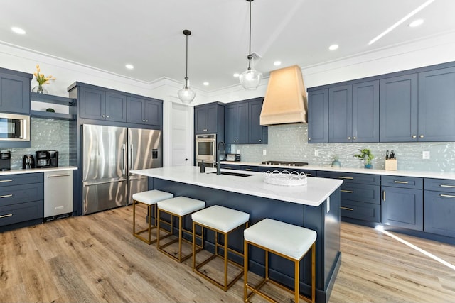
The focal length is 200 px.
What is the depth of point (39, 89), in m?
3.500
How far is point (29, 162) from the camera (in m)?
3.453
